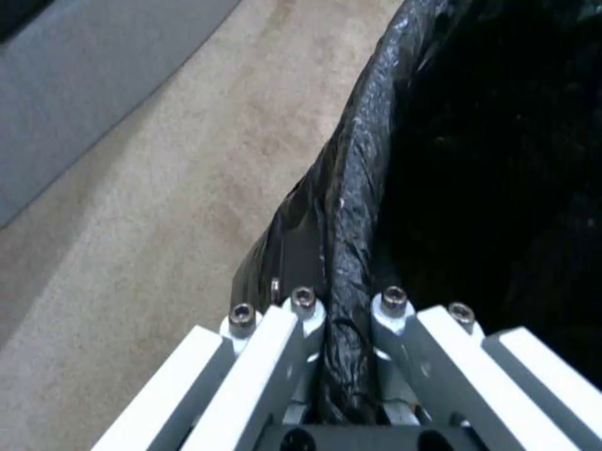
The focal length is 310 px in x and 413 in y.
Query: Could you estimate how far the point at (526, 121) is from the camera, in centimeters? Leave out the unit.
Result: 18.4
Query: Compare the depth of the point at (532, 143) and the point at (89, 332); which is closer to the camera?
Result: point at (532, 143)
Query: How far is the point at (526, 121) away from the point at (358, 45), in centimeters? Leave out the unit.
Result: 64.2
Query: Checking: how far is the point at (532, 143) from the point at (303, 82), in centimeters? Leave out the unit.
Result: 54.2
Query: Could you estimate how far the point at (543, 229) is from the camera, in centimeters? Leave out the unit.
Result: 20.3
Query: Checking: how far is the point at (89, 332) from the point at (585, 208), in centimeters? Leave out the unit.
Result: 51.7
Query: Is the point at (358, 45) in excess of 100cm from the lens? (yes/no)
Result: no
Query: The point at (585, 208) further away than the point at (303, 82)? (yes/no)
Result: no
